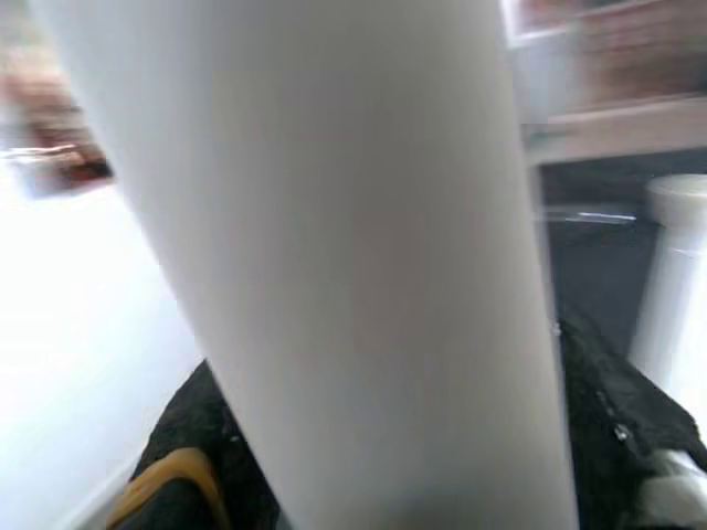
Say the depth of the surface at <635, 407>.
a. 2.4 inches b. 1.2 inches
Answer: a. 2.4 inches
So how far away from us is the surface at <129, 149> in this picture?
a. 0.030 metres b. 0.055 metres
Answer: b. 0.055 metres
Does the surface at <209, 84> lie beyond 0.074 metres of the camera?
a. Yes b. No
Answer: b. No
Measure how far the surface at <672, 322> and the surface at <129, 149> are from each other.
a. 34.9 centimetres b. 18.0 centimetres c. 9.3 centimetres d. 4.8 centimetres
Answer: a. 34.9 centimetres
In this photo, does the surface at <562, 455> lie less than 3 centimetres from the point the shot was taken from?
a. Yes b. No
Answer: b. No
